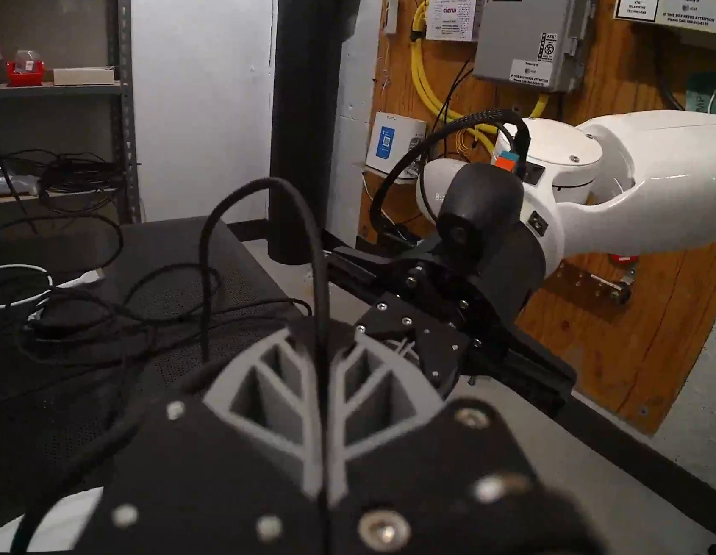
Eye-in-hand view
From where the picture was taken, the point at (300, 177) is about 174.1 cm away.
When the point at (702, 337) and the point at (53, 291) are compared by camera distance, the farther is the point at (702, 337).
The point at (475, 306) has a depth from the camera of 20.9 cm.
